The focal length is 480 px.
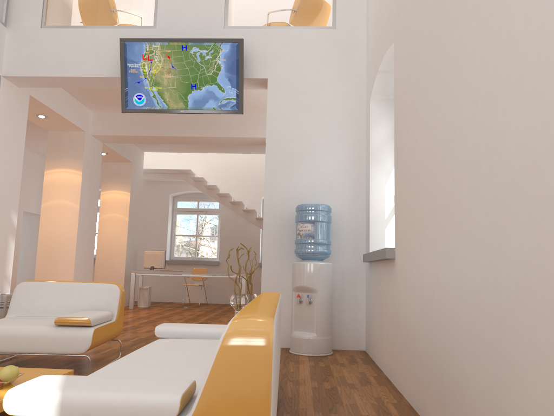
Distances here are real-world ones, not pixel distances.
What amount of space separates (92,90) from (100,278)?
425 centimetres

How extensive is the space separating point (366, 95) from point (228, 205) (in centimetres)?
626

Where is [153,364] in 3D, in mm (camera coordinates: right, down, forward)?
(-554, 705, 2159)

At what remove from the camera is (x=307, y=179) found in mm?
5328

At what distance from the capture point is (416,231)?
294 centimetres

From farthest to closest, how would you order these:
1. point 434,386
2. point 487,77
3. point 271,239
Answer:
point 271,239
point 434,386
point 487,77

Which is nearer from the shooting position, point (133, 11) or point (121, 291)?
point (121, 291)

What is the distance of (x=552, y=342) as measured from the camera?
134cm

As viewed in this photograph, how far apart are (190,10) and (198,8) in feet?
0.30

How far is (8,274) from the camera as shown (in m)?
5.89

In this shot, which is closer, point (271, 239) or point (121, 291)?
point (121, 291)

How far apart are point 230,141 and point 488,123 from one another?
667 centimetres

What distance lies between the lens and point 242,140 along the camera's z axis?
8.16 m

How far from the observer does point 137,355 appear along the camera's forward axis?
2.41 meters

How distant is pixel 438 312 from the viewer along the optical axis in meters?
2.43

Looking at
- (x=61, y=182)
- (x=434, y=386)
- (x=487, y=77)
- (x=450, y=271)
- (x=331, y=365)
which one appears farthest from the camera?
(x=61, y=182)

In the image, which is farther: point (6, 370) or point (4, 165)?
point (4, 165)

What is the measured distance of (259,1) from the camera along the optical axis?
5.66 meters

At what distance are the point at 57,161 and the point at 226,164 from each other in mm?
4752

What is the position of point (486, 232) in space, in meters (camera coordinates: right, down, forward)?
(0.80, 0.09, 1.83)

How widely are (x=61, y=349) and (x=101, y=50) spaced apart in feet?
11.9

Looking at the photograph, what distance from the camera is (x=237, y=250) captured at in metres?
5.35

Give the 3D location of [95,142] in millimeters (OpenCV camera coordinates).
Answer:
(-3129, -1124, 8271)
